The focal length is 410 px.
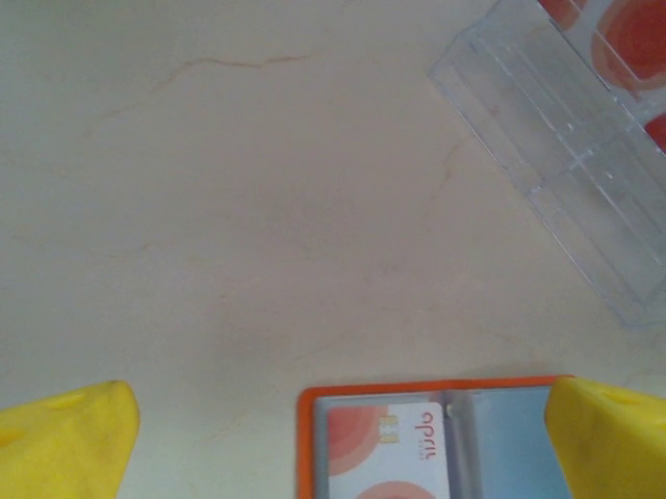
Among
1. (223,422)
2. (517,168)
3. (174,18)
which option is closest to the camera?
(223,422)

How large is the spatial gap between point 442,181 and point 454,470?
150 millimetres

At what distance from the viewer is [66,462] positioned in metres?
0.07

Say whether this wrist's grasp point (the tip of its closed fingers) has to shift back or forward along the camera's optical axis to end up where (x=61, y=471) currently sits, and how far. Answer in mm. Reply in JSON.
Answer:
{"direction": "back", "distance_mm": 23}

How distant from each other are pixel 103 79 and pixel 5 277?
0.348 feet

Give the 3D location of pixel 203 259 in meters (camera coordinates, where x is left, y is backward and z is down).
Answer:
(0.061, -0.193, 0.005)

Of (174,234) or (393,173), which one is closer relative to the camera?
(174,234)

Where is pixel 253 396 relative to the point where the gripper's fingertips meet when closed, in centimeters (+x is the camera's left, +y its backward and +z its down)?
(3.7, -8.8, 3.1)

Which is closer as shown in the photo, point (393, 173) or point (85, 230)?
point (85, 230)

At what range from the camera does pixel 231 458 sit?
6.80 inches

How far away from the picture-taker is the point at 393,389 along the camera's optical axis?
19.8 cm

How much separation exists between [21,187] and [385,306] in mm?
179

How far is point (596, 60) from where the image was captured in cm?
22.9

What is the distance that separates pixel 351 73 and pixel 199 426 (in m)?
0.20

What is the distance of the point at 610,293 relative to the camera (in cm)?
24.3

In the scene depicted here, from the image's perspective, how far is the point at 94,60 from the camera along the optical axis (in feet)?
0.68

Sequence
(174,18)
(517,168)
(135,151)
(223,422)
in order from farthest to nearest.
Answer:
1. (517,168)
2. (174,18)
3. (135,151)
4. (223,422)

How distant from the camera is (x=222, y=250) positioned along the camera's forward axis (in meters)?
0.20

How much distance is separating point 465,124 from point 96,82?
0.21 m

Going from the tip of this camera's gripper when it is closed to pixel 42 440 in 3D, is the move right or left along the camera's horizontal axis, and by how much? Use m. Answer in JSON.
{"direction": "left", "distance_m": 0.049}

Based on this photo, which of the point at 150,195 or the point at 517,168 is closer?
the point at 150,195

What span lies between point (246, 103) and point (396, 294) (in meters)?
0.13

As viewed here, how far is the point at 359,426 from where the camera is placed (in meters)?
0.18

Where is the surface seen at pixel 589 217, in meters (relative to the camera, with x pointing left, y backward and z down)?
(-0.161, -0.256, -0.020)

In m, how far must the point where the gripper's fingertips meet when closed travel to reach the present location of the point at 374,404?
0.10

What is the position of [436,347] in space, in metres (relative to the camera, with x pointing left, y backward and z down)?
(-0.052, -0.208, 0.050)

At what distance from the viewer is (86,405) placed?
78 millimetres
